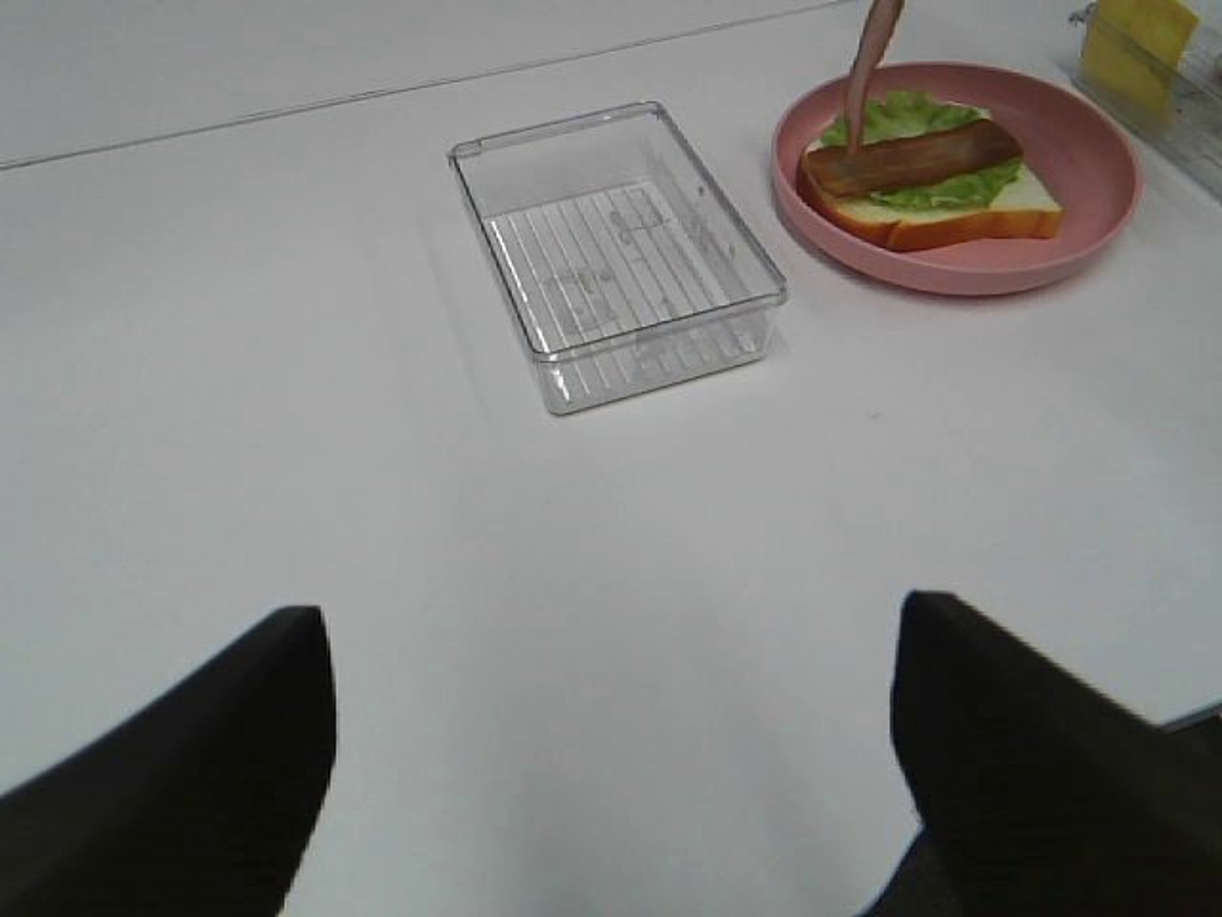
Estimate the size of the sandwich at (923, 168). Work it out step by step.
Real size ≈ 13.1 cm
Edges: (796, 180), (1022, 159)
Apparent size = √((1022 − 796)² + (180 − 159)²) = 227 px
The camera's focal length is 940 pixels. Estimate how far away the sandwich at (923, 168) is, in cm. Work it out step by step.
Distance from the camera = focal length × real size / apparent size = 940 × 13.1 / 227 = 54.2 cm
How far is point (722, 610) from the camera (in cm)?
40.0
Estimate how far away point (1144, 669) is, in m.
0.376
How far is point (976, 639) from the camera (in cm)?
10.2
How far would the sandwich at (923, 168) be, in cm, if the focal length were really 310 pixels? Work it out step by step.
Distance from the camera = focal length × real size / apparent size = 310 × 13.1 / 227 = 17.9 cm
